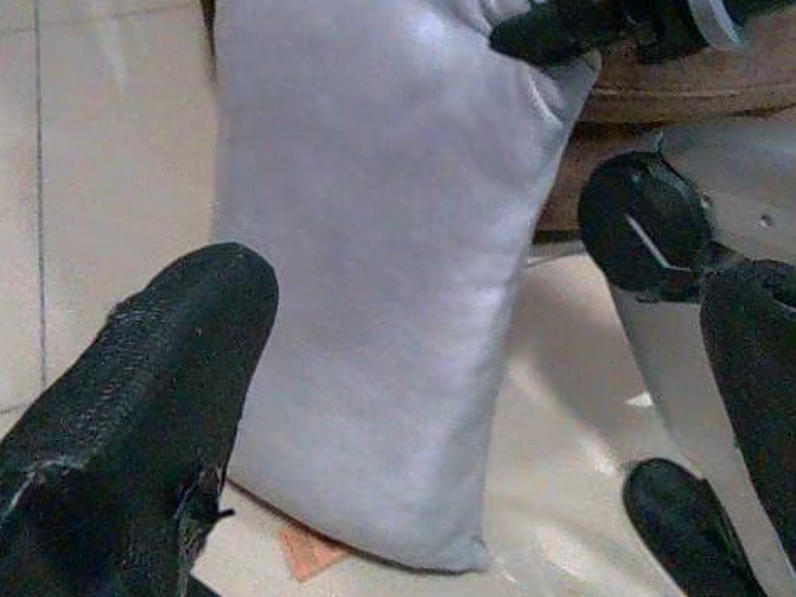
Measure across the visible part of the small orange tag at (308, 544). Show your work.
Actual size ~ 4.0 cm
Endpoints: (297, 525), (324, 569)
Size in pixels = sqrt((324 - 297)**2 + (569 - 525)**2) = 52 px
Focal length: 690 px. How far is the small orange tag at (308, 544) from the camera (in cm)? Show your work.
Depth = focal length * actual size / size in pixels = 690 * 4.0 / 52 = 53.1 cm
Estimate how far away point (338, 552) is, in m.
0.541
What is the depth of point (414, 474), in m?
0.494
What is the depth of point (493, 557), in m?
0.554
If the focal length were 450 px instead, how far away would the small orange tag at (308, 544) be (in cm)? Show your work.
Depth = focal length * actual size / size in pixels = 450 * 4.0 / 52 = 34.6 cm
